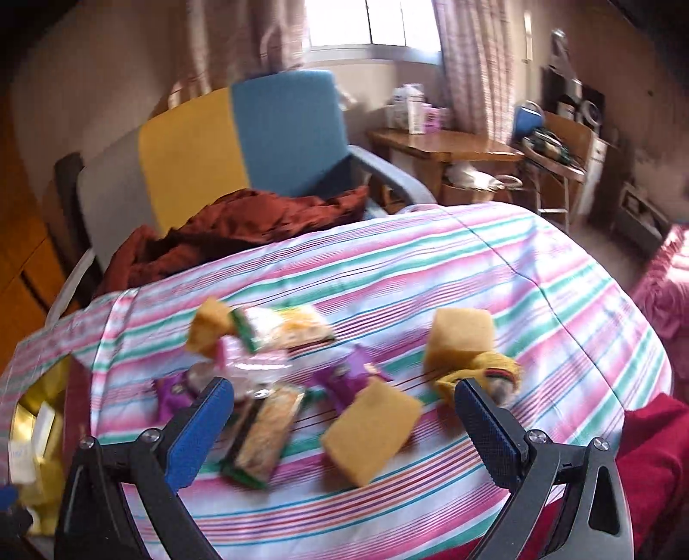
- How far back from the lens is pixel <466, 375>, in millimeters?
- 208 millimeters.
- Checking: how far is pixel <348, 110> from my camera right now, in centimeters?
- Roughly 100.9 centimeters.
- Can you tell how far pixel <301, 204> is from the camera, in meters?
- It's 0.629 meters away.
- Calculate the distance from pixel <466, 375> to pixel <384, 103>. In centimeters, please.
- The distance is about 132.6 centimeters.
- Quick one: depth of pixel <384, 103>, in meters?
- It's roughly 1.026 meters from the lens.
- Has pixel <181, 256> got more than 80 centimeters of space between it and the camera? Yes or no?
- No.
